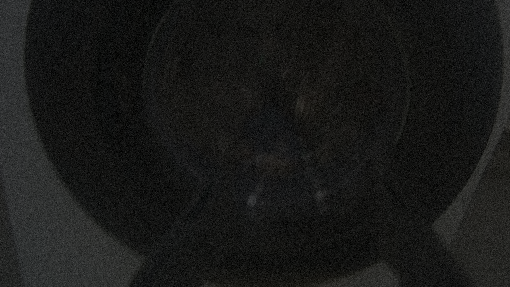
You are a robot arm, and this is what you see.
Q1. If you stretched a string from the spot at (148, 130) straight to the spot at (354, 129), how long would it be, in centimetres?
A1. 24.5 cm

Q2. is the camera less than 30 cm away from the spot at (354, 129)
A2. no

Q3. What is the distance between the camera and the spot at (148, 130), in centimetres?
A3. 39.0 cm

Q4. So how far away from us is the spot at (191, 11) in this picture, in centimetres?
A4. 34.0 cm

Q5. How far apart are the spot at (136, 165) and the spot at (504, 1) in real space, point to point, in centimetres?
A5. 44.1 cm

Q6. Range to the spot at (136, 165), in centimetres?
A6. 38.2 cm

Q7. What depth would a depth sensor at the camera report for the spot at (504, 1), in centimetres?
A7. 31.6 cm

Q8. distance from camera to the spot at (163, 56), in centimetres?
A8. 36.3 cm

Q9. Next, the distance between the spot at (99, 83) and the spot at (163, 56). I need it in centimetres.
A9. 6.7 cm

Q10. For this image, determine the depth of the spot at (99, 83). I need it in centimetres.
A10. 34.4 cm

